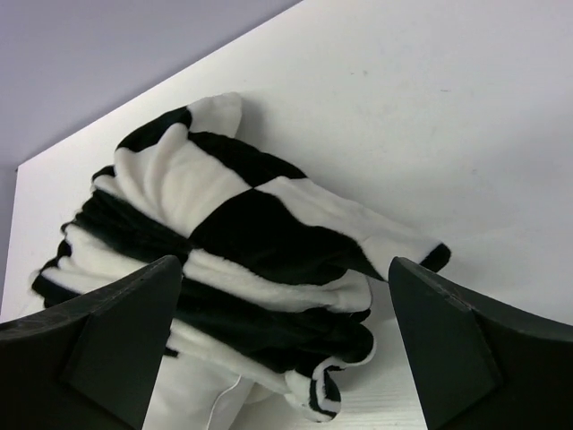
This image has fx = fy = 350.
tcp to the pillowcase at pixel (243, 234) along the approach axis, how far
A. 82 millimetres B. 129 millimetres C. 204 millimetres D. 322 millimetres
A. 82 millimetres
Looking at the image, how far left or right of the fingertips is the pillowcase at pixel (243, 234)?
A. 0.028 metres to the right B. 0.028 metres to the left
B. 0.028 metres to the left
